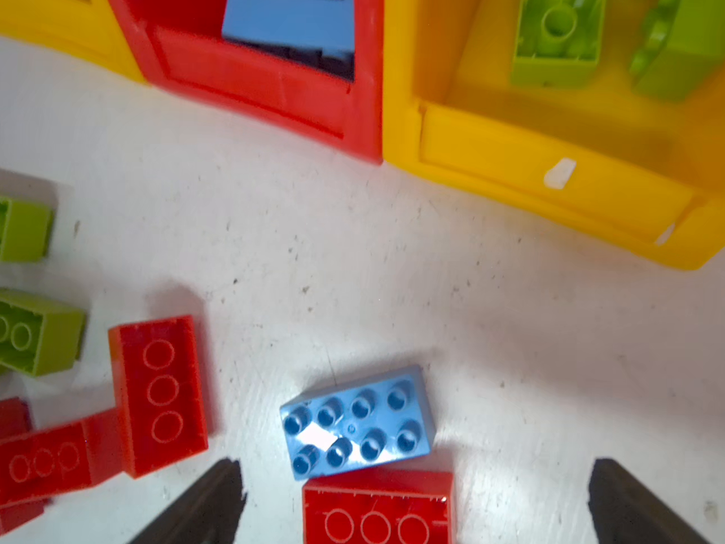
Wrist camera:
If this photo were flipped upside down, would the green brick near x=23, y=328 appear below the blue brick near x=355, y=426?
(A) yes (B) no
(A) yes

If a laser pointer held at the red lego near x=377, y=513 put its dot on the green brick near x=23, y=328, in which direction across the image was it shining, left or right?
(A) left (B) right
(A) left

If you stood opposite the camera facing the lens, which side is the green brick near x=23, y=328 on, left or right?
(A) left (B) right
(B) right

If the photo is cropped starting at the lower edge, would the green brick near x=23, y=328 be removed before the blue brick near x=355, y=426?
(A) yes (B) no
(B) no

